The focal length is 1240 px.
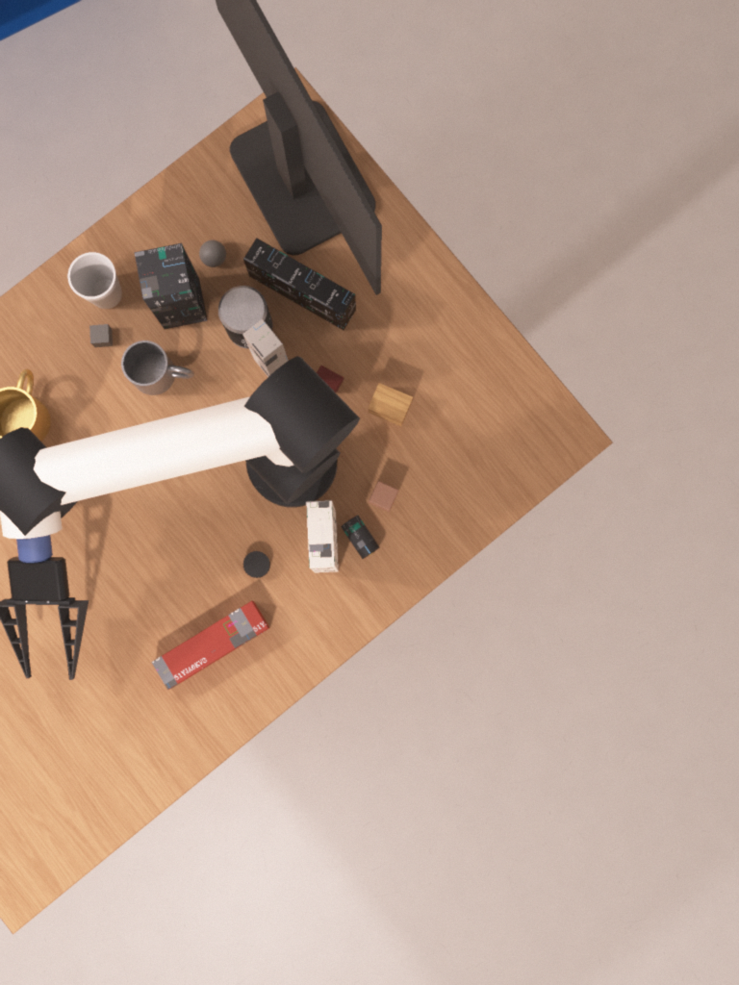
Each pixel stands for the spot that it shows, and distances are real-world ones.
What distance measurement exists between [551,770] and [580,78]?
1.563m

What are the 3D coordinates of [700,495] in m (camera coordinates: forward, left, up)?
(2.740, -0.730, -0.007)

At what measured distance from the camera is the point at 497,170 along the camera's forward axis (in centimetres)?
282.2

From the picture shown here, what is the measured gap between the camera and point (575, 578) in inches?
107.16

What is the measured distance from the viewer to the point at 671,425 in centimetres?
275.7

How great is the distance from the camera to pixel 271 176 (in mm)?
1992

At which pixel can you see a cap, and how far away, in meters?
(256, 564), 1.919 meters

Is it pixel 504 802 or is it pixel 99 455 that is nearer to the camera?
pixel 99 455

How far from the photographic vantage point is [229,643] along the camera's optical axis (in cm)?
188.6

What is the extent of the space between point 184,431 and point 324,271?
45.4 centimetres

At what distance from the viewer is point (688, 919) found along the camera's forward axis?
2.643 m

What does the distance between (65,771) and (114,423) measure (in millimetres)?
544

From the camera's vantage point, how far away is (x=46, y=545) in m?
1.759

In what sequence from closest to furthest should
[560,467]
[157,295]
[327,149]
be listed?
1. [327,149]
2. [157,295]
3. [560,467]

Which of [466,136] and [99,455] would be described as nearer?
[99,455]

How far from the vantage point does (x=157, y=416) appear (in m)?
1.961

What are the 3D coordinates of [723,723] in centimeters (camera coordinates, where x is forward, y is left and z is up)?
(268.7, -76.6, -50.1)

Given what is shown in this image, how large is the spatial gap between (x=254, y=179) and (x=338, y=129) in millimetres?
160
